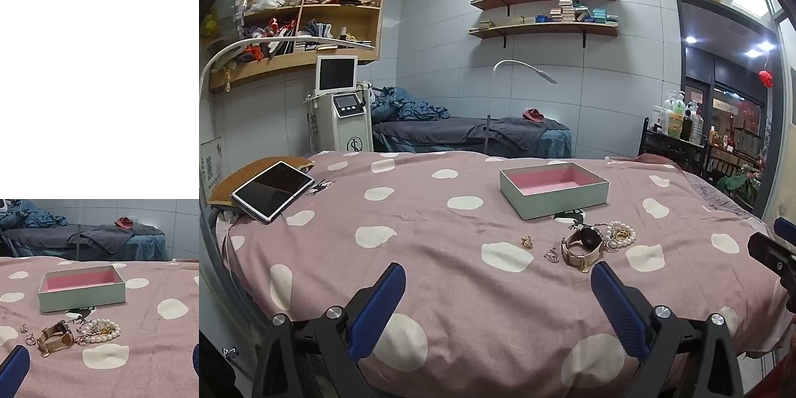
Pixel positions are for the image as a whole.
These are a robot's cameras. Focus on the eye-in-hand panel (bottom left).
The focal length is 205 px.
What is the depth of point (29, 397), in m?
0.213
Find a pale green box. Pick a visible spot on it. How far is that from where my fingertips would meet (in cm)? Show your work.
Where the fingertips would meet: at (113, 343), depth ≈ 12.9 cm
Pale green box: at (82, 289), depth ≈ 44.6 cm
Forward = object depth − fingertip depth = 44.6 − 12.9 = 31.7 cm
Right of the fingertips ≈ -6.6 cm
Down from the fingertips ≈ -3.1 cm
Total distance = √(forward² + right² + down²) = √(31.7² + (-6.6)² + (-3.1)²) = 32.5 cm
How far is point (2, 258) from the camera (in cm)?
82.9
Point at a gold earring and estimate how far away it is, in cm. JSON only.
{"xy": [24, 328], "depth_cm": 36.6}
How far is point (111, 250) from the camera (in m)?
1.159
